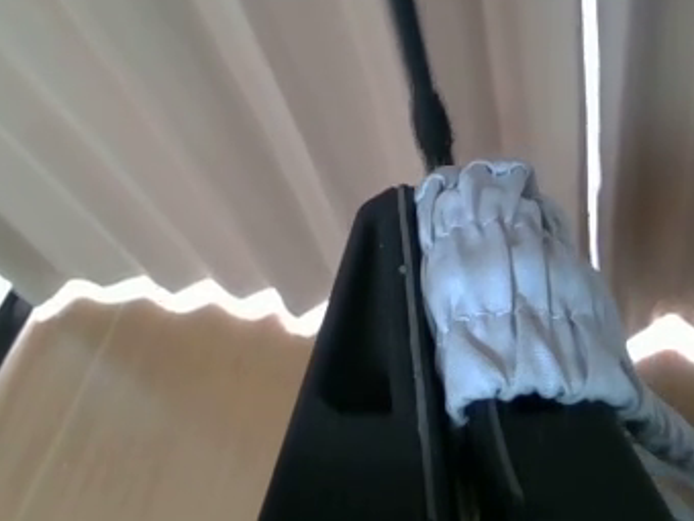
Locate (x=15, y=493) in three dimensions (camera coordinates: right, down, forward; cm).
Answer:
(-73.4, 51.5, 150.4)

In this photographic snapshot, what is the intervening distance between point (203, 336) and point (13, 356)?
21.29 inches

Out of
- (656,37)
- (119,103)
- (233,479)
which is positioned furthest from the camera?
(233,479)

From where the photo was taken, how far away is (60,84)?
2.965 ft

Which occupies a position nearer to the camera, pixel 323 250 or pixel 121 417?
pixel 323 250

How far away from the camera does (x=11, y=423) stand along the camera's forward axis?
1.618 m

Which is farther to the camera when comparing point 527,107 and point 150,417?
point 150,417

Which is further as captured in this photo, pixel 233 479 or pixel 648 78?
pixel 233 479

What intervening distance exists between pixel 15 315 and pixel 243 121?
1130 millimetres

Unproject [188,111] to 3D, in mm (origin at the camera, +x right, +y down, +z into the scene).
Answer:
(-214, -203, 901)

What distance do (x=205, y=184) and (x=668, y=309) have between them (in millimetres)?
796

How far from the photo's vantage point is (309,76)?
80.3 cm

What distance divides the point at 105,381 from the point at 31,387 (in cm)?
21.0

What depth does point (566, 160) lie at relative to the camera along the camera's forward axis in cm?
87.0

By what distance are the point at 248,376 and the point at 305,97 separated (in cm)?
81.8

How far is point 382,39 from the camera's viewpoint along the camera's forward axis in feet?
2.438

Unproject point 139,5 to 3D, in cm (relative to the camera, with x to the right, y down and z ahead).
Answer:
(-23.6, -29.1, 75.1)

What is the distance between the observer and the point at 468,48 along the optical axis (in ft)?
2.413

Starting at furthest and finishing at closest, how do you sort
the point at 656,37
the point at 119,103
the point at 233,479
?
the point at 233,479 → the point at 119,103 → the point at 656,37

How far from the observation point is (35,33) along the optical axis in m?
0.824

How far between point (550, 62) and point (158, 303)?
1.211 m

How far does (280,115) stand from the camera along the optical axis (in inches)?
34.47

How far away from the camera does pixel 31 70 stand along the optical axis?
892mm
